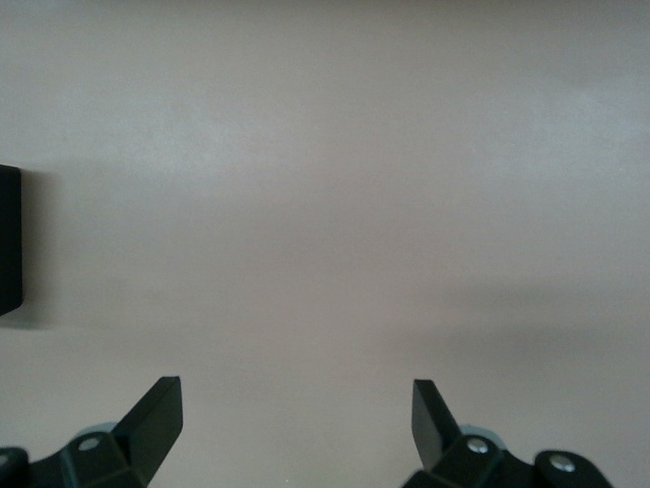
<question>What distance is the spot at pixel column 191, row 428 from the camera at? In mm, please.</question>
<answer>638 mm.</answer>
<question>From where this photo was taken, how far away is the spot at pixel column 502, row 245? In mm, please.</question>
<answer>580 mm.</answer>
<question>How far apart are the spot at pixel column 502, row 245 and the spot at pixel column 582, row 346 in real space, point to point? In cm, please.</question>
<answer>20.2 cm.</answer>
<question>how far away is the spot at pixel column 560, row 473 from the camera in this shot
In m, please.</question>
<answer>0.093 m.</answer>
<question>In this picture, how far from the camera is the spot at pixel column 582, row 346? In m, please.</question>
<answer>0.594 m.</answer>
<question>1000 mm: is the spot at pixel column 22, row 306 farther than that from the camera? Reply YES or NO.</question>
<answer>NO.</answer>
